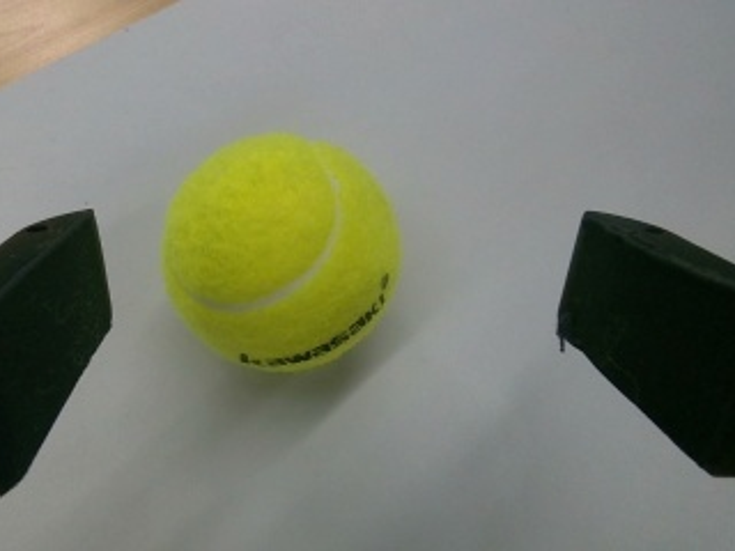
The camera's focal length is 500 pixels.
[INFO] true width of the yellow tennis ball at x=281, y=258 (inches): 2.4
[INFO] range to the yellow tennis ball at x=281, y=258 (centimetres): 11.2
